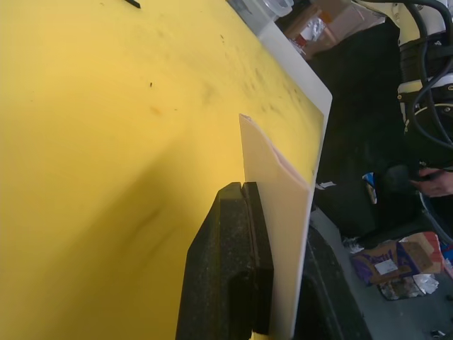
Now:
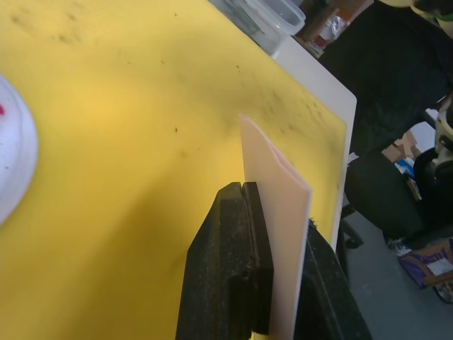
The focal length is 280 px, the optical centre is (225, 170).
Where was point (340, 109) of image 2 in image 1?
[317, 101]
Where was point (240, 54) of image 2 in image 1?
[226, 26]
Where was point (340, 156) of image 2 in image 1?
[316, 145]
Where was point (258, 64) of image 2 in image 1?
[243, 40]
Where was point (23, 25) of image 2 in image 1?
out of view
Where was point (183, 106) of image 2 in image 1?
[162, 63]
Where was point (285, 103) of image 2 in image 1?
[267, 83]
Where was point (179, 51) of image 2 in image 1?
[162, 7]
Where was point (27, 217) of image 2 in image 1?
out of view
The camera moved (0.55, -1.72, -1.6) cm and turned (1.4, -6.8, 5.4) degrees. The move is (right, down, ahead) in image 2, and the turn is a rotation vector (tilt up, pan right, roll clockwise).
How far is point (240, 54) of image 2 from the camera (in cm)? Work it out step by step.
Match in image 1: (226, 26)
Lens distortion: small
Without the rotation = (226, 26) rotated by (-1.4, 6.8, -5.4) degrees = (246, 33)
Disparity in y = 33 - 54 = -21 px
Pixels from centre = 33 - 170 = -137 px
Depth = (focal length * move down - pixels from centre * move ahead) / disparity = (280 * (-1.72) - (-137) * (-1.6)) / (-21) = (-481.6 - 219.2) / (-21) = -700.8 / (-21) = 33.4 cm
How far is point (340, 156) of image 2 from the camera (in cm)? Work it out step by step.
Match in image 1: (316, 145)
Lens distortion: small
Without the rotation = (316, 145) rotated by (-1.4, 6.8, -5.4) degrees = (351, 140)
Disparity in y = 140 - 156 = -16 px
Pixels from centre = 140 - 170 = -30 px
Depth = (focal length * move down - pixels from centre * move ahead) / disparity = (280 * (-1.72) - (-30) * (-1.6)) / (-16) = (-481.6 - 48) / (-16) = -529.6 / (-16) = 33.1 cm
